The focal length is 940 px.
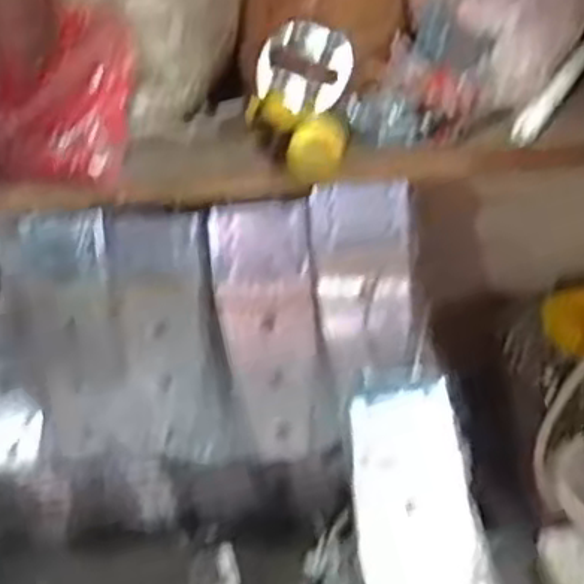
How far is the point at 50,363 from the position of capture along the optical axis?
59.1 cm

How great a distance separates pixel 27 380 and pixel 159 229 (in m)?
0.143

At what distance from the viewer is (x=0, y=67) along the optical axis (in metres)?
0.546

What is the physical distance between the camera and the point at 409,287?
577mm

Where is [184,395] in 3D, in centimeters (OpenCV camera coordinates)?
(-6.8, 6.5, 59.0)

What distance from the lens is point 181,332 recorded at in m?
0.580

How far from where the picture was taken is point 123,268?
0.575m

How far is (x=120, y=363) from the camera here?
1.934 ft

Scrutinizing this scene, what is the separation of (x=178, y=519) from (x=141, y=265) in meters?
0.226

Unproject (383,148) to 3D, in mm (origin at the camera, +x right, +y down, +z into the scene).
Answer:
(48, -76, 500)

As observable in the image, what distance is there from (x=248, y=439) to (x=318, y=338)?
80mm

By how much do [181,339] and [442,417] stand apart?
0.166 metres

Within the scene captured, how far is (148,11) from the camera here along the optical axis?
20.81 inches

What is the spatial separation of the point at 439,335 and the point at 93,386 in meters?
0.328

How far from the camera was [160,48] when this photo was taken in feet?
1.763

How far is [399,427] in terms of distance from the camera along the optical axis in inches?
21.31

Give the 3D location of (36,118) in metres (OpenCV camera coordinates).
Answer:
(-0.136, -0.092, 0.498)
